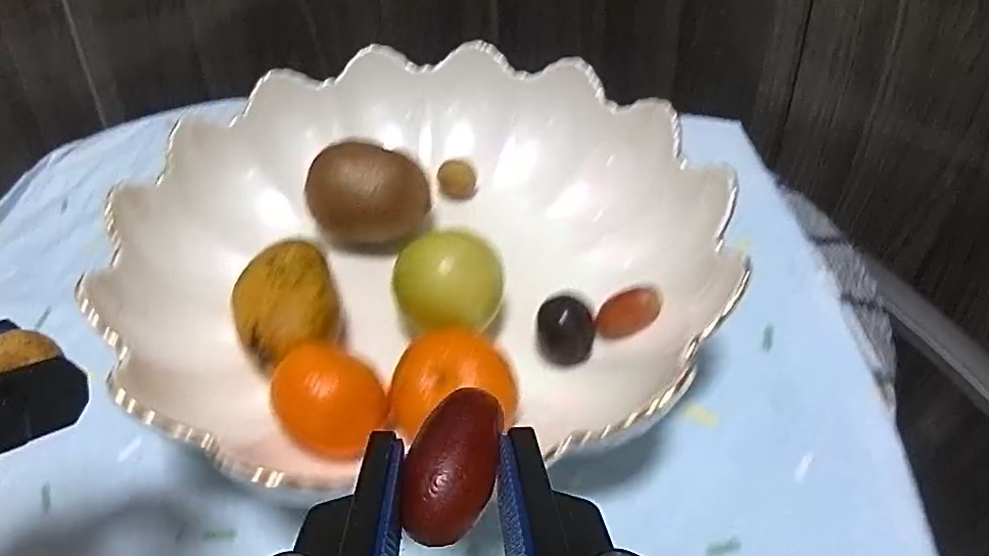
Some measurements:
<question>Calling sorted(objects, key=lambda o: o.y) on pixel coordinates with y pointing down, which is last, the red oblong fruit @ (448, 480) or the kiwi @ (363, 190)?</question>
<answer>the red oblong fruit</answer>
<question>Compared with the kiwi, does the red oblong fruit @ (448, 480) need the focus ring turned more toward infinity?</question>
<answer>no</answer>
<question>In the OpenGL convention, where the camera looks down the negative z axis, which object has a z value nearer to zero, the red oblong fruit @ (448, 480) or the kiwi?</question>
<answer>the red oblong fruit</answer>
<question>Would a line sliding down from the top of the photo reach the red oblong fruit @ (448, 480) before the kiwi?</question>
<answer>no</answer>
